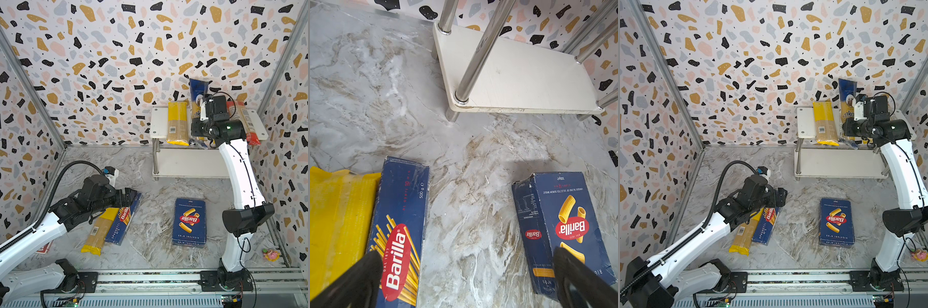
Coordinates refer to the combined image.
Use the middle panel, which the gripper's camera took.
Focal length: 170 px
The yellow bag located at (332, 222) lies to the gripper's left.
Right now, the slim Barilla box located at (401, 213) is 17.6 cm from the gripper tips.
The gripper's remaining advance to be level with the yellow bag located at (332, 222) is 10.1 cm.
